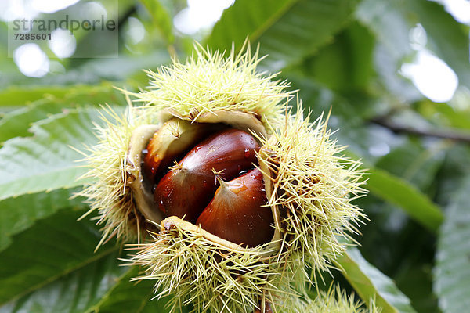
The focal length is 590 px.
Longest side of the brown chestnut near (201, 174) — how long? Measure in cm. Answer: About 3.6 cm.
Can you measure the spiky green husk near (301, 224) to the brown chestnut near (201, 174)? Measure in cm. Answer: 3.4 cm or so.
